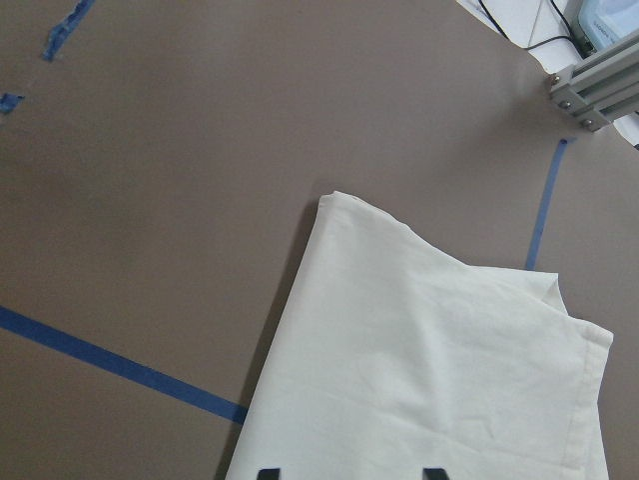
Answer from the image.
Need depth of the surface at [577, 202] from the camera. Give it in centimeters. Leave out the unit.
45.4
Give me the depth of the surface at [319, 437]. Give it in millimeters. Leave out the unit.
306
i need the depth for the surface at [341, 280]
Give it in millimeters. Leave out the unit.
334
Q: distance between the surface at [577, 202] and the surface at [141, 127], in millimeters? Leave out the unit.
400
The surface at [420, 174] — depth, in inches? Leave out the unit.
15.0
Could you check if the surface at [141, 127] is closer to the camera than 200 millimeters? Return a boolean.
False
